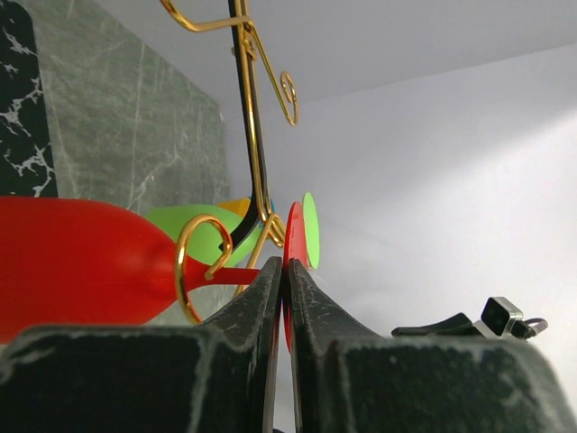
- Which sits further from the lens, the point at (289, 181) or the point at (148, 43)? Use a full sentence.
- Given the point at (148, 43) and the point at (289, 181), the farther one from the lens is the point at (289, 181).
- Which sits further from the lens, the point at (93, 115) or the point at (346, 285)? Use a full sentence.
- Given the point at (346, 285) and the point at (93, 115), the farther one from the lens is the point at (346, 285).
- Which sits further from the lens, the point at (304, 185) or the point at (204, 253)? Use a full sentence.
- Given the point at (204, 253) and the point at (304, 185), the farther one from the lens is the point at (304, 185).
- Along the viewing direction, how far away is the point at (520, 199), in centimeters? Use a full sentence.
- The depth at the point at (520, 199) is 82.0 centimetres.
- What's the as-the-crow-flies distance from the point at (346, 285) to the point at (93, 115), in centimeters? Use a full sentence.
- Going straight from the point at (346, 285) to the point at (93, 115) covers 66.8 centimetres.
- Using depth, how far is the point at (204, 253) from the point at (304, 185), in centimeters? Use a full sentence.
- The point at (304, 185) lies at a distance from the point at (204, 253) of about 62.4 centimetres.
